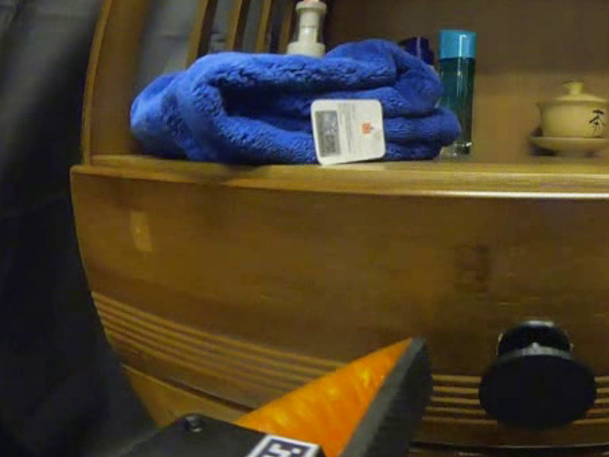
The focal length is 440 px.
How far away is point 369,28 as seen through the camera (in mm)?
542

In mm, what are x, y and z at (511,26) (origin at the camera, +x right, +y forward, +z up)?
(237, 450, 292)

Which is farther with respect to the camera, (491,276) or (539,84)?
(539,84)

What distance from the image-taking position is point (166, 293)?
0.820ft

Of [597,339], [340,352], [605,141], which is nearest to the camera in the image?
[597,339]

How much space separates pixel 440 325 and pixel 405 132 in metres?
0.140

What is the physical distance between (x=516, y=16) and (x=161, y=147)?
0.463 metres

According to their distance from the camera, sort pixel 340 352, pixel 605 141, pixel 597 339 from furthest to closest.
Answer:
pixel 605 141
pixel 340 352
pixel 597 339

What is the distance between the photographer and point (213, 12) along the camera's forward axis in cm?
34.9

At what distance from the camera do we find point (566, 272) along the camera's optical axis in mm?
148

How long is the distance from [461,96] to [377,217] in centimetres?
29.4

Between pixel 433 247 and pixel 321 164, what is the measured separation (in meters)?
0.079

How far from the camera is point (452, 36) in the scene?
1.285 feet

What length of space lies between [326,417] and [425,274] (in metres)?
0.087

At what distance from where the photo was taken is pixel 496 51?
1.526ft

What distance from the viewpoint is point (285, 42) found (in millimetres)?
462

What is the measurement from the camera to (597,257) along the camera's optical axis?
5.56 inches

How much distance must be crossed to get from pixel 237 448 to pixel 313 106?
0.176 meters

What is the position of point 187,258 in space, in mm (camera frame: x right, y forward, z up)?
(-66, 235, -20)

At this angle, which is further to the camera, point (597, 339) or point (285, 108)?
point (285, 108)

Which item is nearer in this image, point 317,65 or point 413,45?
point 317,65

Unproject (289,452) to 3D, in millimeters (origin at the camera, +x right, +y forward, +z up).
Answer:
(-11, 88, -56)

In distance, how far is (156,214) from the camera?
239mm
